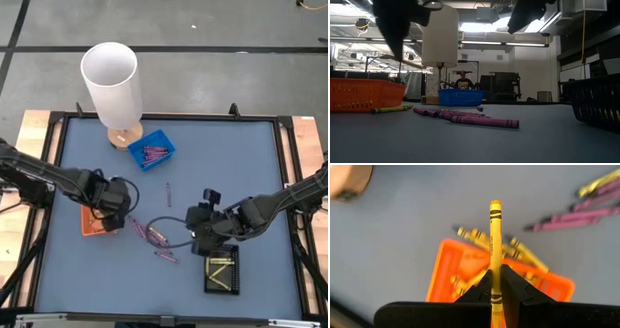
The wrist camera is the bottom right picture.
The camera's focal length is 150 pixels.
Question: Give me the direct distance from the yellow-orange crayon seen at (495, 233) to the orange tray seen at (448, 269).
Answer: Around 12.1 cm.

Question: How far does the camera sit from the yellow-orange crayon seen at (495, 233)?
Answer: Around 10.3 cm.

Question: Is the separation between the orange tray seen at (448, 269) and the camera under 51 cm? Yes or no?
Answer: Yes.

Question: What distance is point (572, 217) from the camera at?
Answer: Around 18.7 cm.

